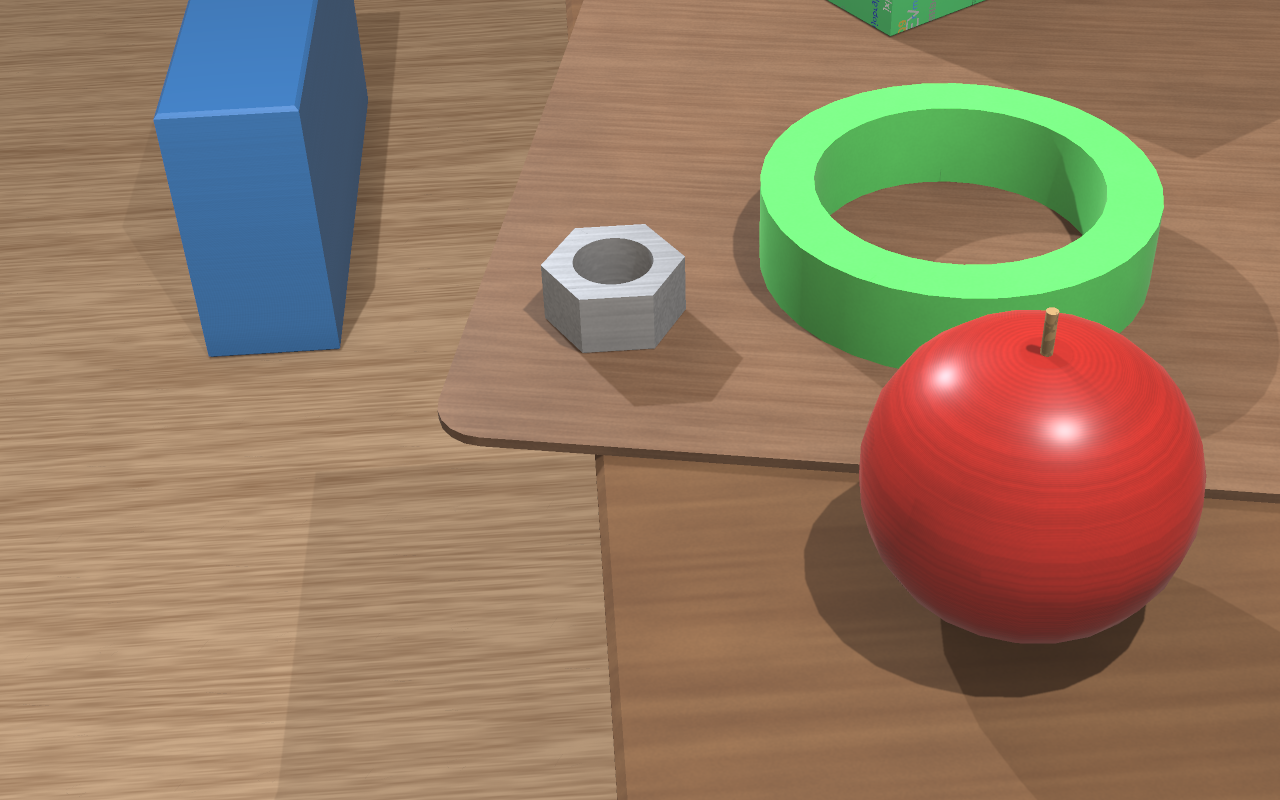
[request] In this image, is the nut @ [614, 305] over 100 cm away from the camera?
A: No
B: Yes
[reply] A
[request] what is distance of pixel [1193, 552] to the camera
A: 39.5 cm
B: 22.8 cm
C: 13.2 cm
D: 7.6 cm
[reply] A
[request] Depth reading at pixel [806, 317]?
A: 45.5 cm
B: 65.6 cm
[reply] A
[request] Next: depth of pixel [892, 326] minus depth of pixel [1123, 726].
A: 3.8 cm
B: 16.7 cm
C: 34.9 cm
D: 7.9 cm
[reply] D
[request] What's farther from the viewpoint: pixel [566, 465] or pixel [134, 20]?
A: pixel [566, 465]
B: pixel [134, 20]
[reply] B
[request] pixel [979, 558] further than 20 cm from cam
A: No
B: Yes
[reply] B
